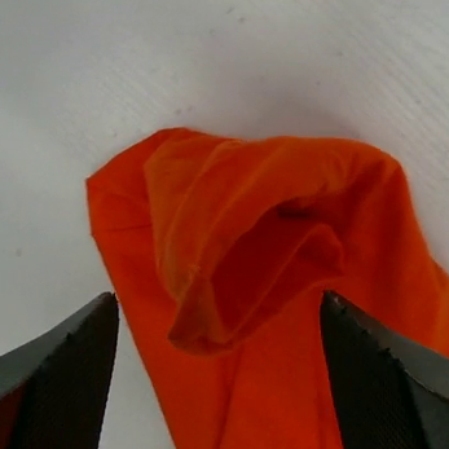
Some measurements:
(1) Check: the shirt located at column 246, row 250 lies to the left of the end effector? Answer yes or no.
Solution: No
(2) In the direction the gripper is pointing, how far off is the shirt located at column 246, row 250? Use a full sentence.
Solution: The axial distance from the jaws to the shirt located at column 246, row 250 is 54 millimetres.
